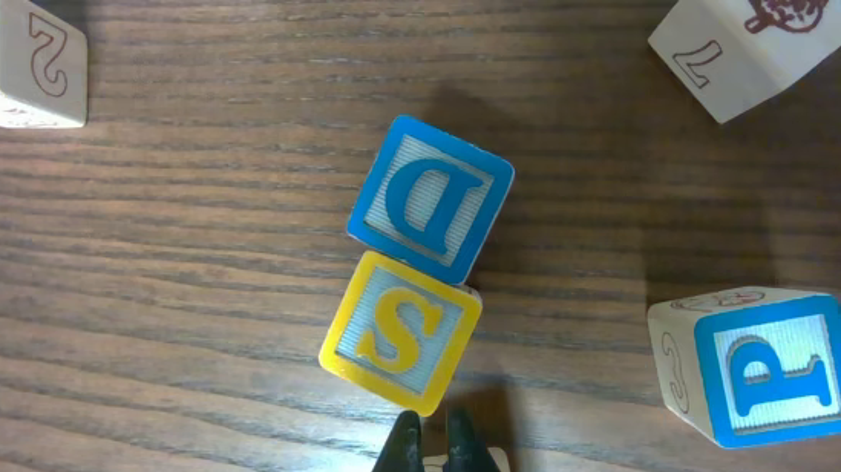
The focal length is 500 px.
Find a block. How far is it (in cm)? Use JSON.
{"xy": [435, 186], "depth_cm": 11.1}
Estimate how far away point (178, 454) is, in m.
0.151
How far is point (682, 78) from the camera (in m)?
0.131
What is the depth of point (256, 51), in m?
0.146
